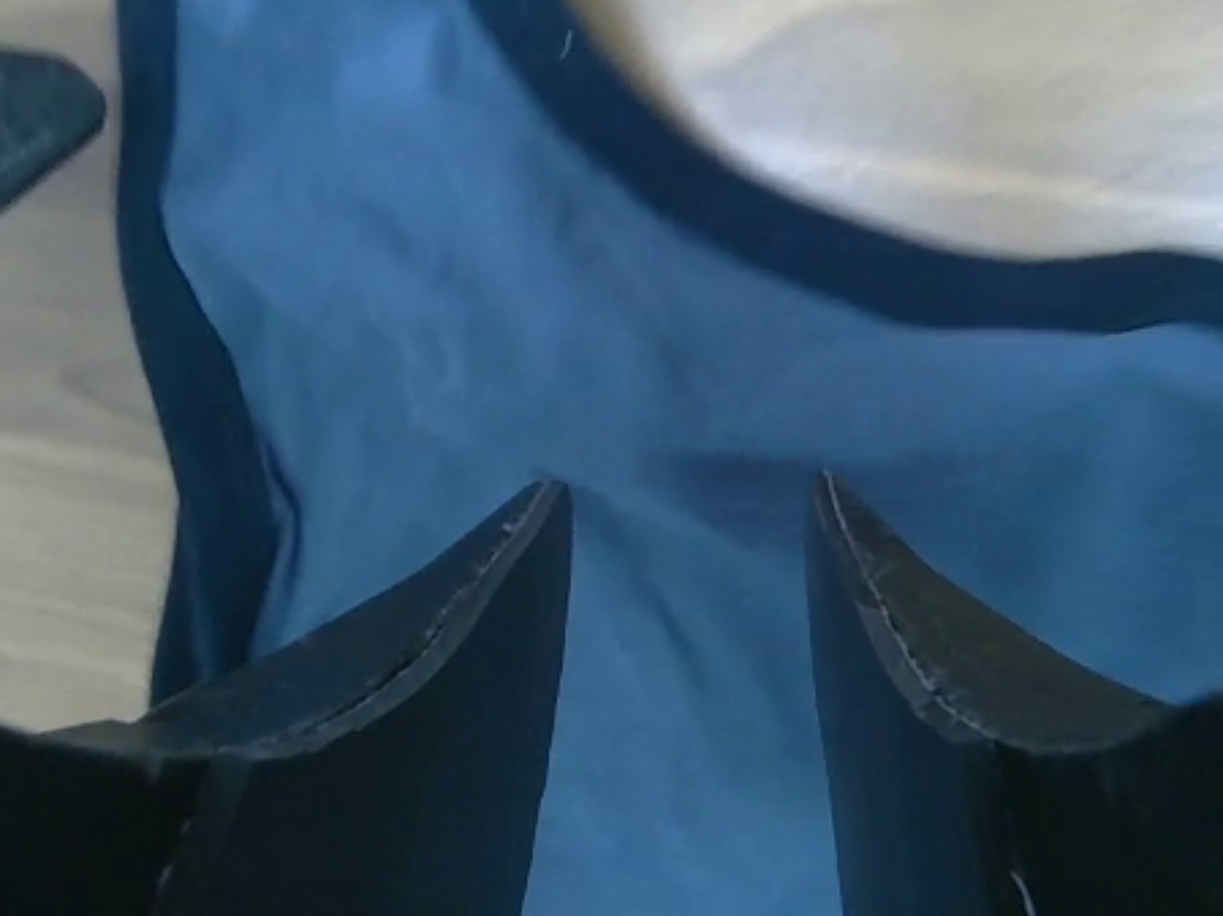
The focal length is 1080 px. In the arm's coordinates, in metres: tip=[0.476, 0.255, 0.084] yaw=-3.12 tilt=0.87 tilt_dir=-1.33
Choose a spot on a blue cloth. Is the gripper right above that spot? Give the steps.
Blue cloth: pixel (436, 275)
Where the gripper would land: (754, 466)
Gap right in the image ≈ -0.059 m
Gap up in the image ≈ 0.034 m
Image right, in the arm's axes = (cos(yaw), sin(yaw)) = (cos(-3.12), sin(-3.12)) = (-1.000, -0.022)
Image up, in the arm's axes = (-sin(yaw), cos(yaw)) = (0.022, -1.000)
Move = gap right * image right + gap up * image up = -0.059 * (-1.000, -0.022) + 0.034 * (0.022, -1.000) = (0.060, -0.033) m
Target = tip + move = (0.476, 0.255) + (0.060, -0.033) = (0.536, 0.222) m
Distance to move = sqrt(0.060^2 + (-0.033)^2) = 0.068 m
Lined up (within 0.02 m)? 0.068 >= 0.02, so no
